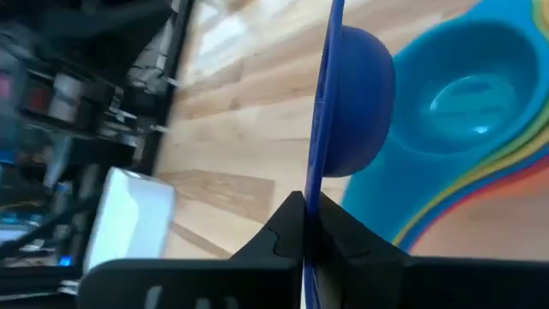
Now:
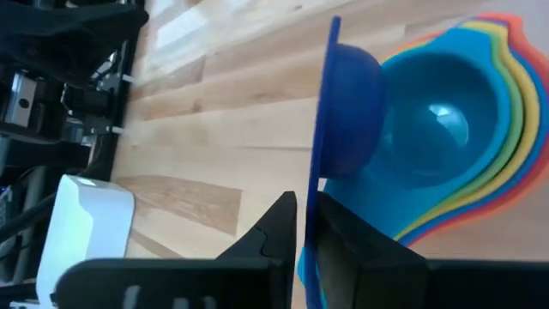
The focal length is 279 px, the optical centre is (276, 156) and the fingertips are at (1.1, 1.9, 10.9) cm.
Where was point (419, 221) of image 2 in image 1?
[442, 195]
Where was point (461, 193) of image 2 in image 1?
[496, 158]
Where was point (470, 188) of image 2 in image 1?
[506, 150]
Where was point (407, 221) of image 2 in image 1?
[429, 196]
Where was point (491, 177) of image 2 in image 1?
[529, 141]
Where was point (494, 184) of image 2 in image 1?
[534, 145]
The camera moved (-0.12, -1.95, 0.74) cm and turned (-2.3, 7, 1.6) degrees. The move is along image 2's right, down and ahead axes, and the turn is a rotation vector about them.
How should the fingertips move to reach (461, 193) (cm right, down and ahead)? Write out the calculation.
Same point in image 1: (496, 158)
Lens distortion: small
With the camera's turn undone = (496, 158) rotated by (2.3, -7, -1.6) degrees = (445, 142)
Shift in y = 142 - 193 = -51 px
Pixels from centre = 142 - 156 = -14 px
Depth = (focal length × move down - pixels from centre × move ahead) / shift = (279 × (-1.95) - (-14) × 0.74) / (-51) = (-544.05 - (-10.36)) / (-51) = -533.69 / (-51) = 10.5 cm
Right of the camera = (x - centre x) × depth / focal length = (461 - 276) × 10.5 / 279 = 7.0 cm
Down from the camera = (y - centre y) × depth / focal length = (193 - 156) × 10.5 / 279 = 1.4 cm
From the fingertips = (right, down, depth) - fingertips = (7.0, 1.4, 10.5) - (1.1, 1.9, 10.9) = (5.9, -0.5, -0.4) cm
Between the fingers? no
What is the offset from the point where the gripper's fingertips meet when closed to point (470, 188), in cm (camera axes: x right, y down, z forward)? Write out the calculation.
Same point in image 1: (506, 150)
Lens distortion: small
With the camera's turn undone = (506, 150) rotated by (2.3, -7, -1.6) degrees = (454, 134)
Shift in y = 134 - 188 = -54 px
Pixels from centre = 134 - 156 = -22 px
Depth = (focal length × move down - pixels from centre × move ahead) / shift = (279 × (-1.95) - (-22) × 0.74) / (-54) = (-544.05 - (-16.28)) / (-54) = -527.77 / (-54) = 9.8 cm
Right of the camera = (x - centre x) × depth / focal length = (470 - 276) × 9.8 / 279 = 6.8 cm
Down from the camera = (y - centre y) × depth / focal length = (188 - 156) × 9.8 / 279 = 1.1 cm
From the fingertips = (right, down, depth) - fingertips = (6.8, 1.1, 9.8) - (1.1, 1.9, 10.9) = (5.7, -0.8, -1.1) cm
Between the fingers? no
